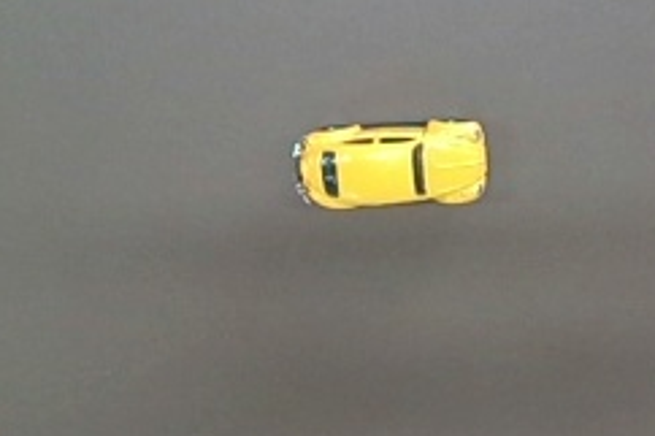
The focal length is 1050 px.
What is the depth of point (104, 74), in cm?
60.0
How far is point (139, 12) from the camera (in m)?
0.592
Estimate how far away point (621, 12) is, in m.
0.595
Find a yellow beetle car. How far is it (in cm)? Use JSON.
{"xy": [361, 166], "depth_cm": 58.5}
